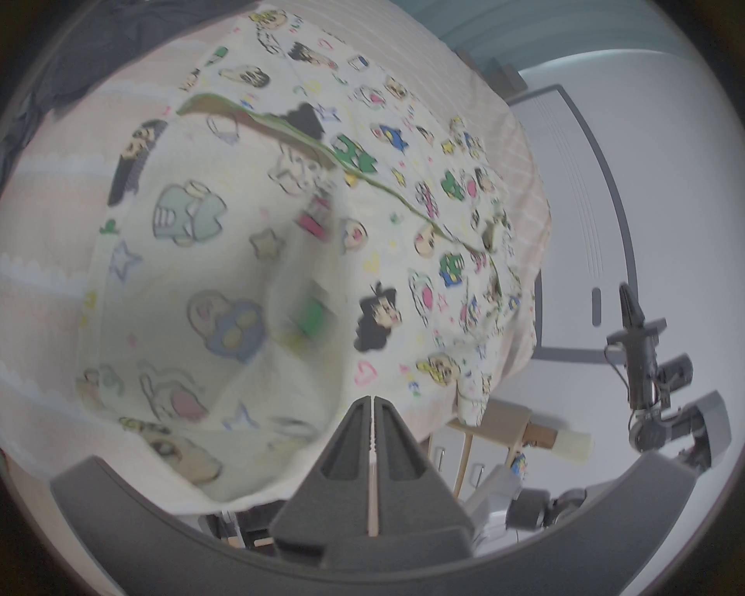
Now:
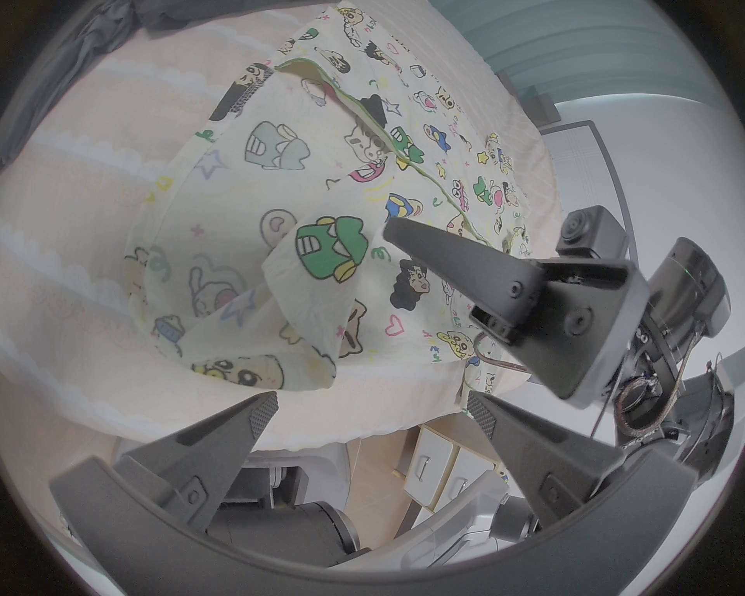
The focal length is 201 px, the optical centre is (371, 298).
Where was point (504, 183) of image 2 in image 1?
[476, 169]
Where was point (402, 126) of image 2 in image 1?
[345, 133]
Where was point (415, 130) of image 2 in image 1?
[362, 134]
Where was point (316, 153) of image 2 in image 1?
[235, 205]
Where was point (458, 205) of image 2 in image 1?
[424, 212]
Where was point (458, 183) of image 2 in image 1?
[422, 186]
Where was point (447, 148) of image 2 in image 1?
[404, 146]
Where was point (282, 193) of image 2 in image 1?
[203, 270]
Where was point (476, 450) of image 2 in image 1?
[488, 436]
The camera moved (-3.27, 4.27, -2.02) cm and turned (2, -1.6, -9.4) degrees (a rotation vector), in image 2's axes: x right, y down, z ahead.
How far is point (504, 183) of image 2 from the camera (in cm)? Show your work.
Match in image 1: (476, 169)
Lens distortion: too large to triangulate
Estimated depth ≈ 34.0 cm
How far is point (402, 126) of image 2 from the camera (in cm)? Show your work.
Match in image 1: (345, 133)
Lens distortion: too large to triangulate
Estimated depth ≈ 17.9 cm
